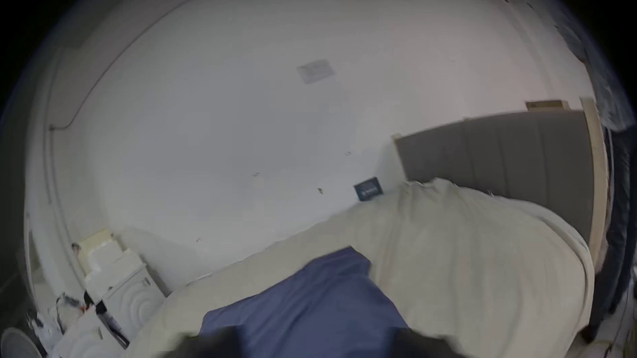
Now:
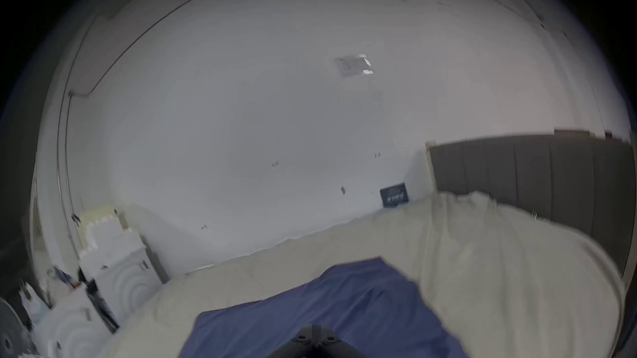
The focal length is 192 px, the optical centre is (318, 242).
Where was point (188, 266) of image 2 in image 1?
[187, 278]
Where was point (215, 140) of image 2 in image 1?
[197, 158]
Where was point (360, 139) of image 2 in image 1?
[330, 141]
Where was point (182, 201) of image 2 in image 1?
[174, 218]
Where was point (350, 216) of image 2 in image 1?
[329, 213]
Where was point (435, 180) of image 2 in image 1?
[404, 170]
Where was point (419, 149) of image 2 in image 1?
[386, 142]
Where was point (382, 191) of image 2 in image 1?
[356, 186]
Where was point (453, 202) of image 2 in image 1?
[418, 190]
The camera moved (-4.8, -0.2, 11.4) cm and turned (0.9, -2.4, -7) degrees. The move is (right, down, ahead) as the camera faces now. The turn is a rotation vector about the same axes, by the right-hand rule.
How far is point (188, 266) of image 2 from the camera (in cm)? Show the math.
In image 1: (187, 278)
Lens distortion: too large to triangulate
Depth ≈ 130.5 cm
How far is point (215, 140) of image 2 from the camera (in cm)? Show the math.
In image 1: (197, 158)
Lens distortion: too large to triangulate
Depth ≈ 101.9 cm
